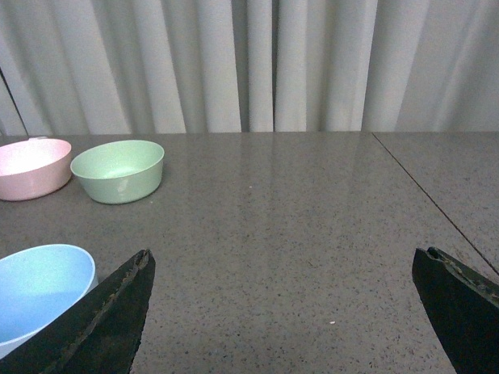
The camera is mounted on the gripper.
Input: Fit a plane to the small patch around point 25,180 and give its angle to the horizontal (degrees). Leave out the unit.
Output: 77
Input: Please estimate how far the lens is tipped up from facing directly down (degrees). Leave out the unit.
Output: 60
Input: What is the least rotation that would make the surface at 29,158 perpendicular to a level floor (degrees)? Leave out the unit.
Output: 28
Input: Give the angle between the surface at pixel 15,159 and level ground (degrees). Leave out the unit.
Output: 65
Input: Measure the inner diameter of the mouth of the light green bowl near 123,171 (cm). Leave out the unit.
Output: 11.3
